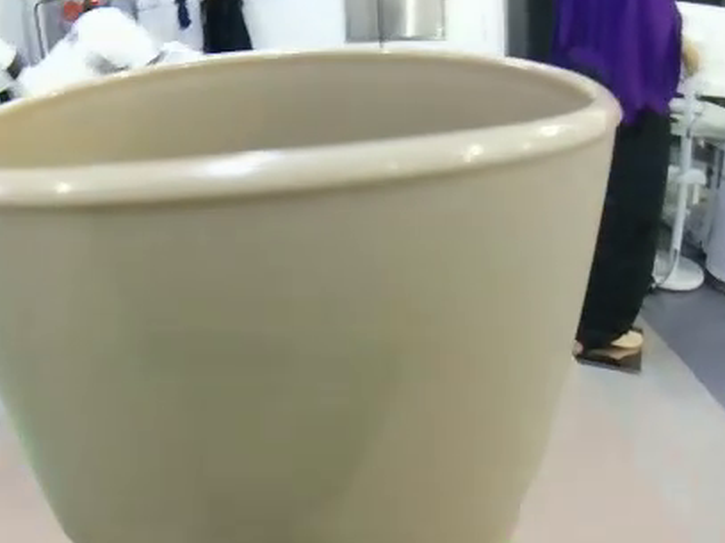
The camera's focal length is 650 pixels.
Quick one: depth of the surface at (651, 301)?

The range from the camera to the surface at (651, 301) is 2.57 metres.

Quick one: depth of the surface at (52, 405)?

The range from the camera to the surface at (52, 405) is 0.06 metres.

Quick one: depth of the brown cup seen at (276, 362)?

The range from the camera to the brown cup seen at (276, 362) is 0.05 metres.

Quick one: depth of the surface at (524, 8)?

The range from the camera to the surface at (524, 8) is 3.88 metres.

